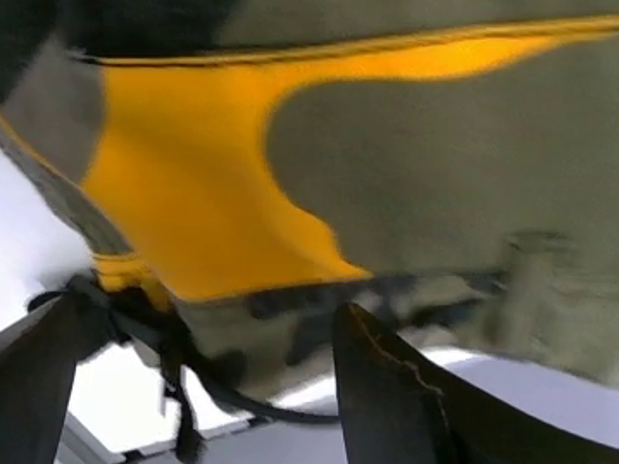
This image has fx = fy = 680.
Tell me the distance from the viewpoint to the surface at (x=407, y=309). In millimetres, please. Around 169 mm.
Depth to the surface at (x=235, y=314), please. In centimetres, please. Around 16.4 cm.
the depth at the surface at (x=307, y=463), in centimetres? Around 28.8 cm.
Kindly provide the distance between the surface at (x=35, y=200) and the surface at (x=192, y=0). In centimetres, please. Around 9.5 cm.
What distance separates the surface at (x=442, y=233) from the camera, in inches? Around 5.8 in.
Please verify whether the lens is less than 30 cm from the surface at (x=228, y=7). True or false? True.
